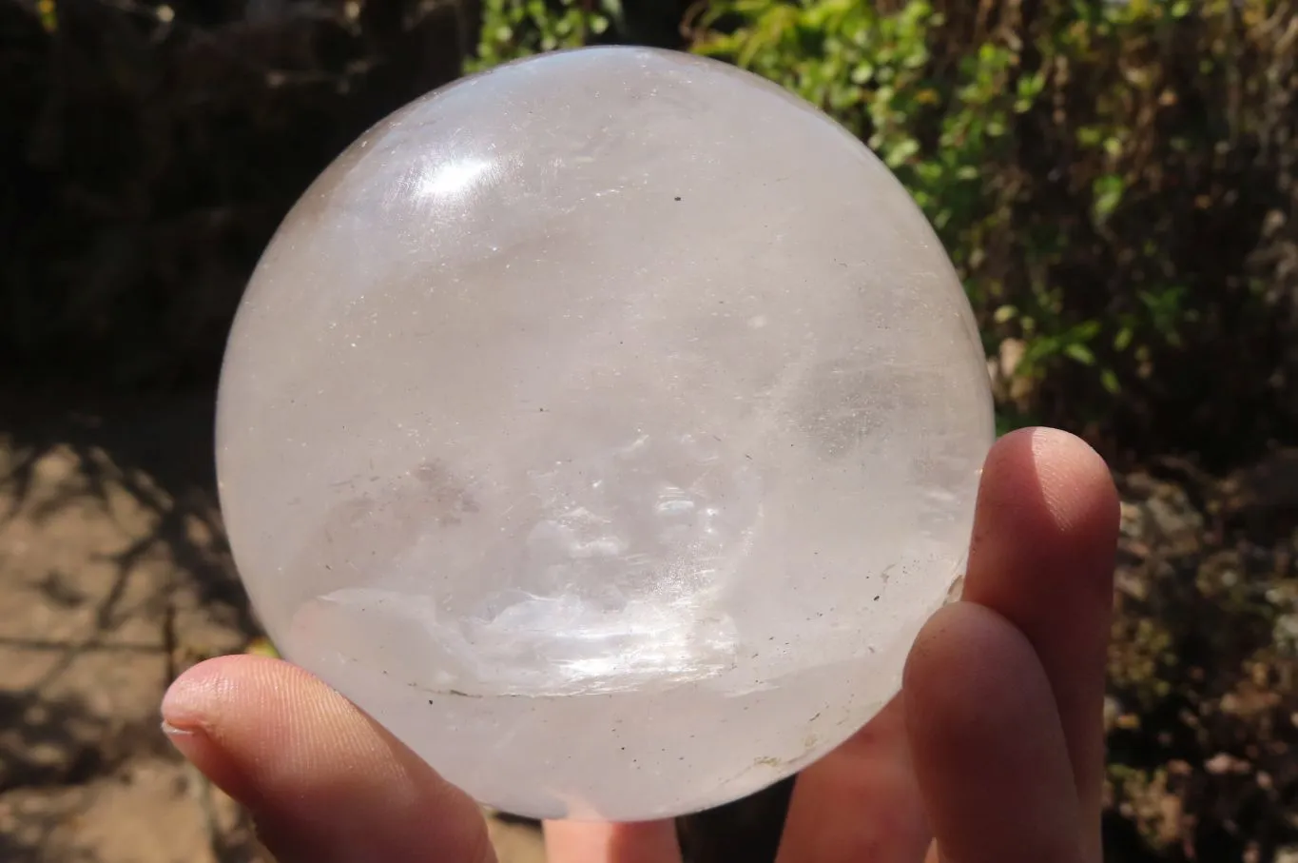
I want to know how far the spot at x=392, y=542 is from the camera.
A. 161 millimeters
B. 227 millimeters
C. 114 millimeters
A
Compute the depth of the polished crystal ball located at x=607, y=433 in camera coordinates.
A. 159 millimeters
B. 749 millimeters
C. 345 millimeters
A
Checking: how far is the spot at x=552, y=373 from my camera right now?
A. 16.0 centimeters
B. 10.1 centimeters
A
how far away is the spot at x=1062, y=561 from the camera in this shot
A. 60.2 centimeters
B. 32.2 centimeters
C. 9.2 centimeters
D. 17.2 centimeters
D
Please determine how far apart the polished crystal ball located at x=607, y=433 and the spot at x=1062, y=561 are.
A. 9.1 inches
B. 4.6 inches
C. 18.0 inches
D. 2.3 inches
D
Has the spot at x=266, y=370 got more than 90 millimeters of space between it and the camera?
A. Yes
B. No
A
